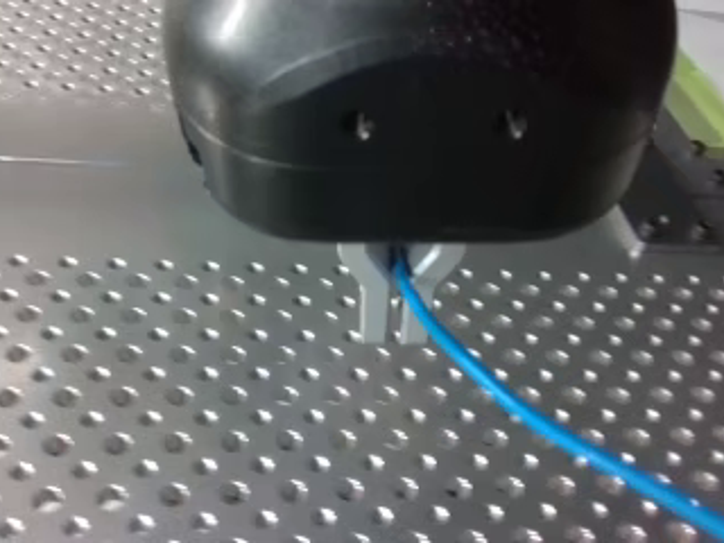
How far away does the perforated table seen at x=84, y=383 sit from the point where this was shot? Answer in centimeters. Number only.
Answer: 25.4
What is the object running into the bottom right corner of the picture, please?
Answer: A blue cable
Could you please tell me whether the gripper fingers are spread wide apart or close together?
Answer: The gripper fingers are close together, with only a narrow gap between them.
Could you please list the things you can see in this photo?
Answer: I can see a rounded black housing, light grey gripper fingers, a blue cable and a metal surface covered in a pattern of dots.
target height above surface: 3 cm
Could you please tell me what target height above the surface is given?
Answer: The target height above the surface is given as 3 cm.
